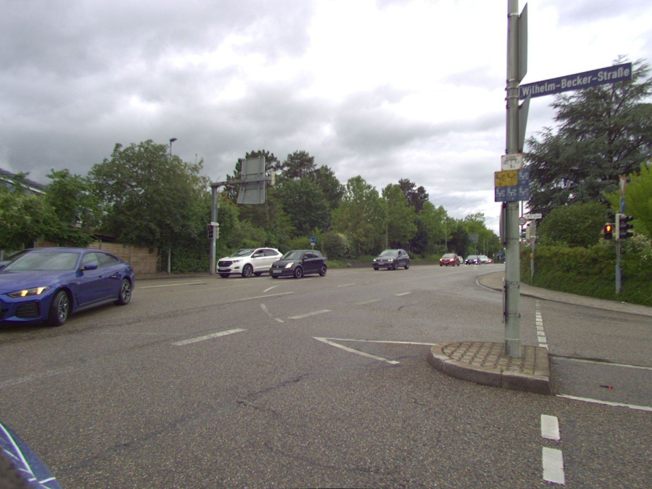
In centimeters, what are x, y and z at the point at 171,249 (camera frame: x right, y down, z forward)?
(-1021, 30, 2727)

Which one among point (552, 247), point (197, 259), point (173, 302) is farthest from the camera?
point (197, 259)

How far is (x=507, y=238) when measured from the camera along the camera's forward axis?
17.0 feet

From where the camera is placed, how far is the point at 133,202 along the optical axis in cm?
2542

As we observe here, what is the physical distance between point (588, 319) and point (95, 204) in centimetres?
2416

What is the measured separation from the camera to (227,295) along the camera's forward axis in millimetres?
12554

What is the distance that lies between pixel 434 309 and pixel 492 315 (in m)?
1.42

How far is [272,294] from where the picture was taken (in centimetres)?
1313

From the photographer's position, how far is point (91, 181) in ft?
80.7

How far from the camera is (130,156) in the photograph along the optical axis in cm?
2561

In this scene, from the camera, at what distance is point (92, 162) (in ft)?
78.2

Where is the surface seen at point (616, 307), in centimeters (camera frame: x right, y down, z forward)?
(911, 190, 1250)

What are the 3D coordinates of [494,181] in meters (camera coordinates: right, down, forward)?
(2.19, -0.79, 5.20)

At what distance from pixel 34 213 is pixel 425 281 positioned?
61.8 feet

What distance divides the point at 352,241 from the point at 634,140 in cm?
2731

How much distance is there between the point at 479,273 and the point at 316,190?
48.5 m

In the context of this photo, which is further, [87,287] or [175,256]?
[175,256]

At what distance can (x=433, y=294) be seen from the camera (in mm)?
13573

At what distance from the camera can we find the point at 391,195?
60644mm

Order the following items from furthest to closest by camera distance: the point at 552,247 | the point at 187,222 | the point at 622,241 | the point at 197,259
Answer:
the point at 197,259 > the point at 187,222 > the point at 552,247 > the point at 622,241

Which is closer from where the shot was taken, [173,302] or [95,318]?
[95,318]

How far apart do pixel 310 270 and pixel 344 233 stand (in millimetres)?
24581

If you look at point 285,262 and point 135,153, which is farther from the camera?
point 135,153
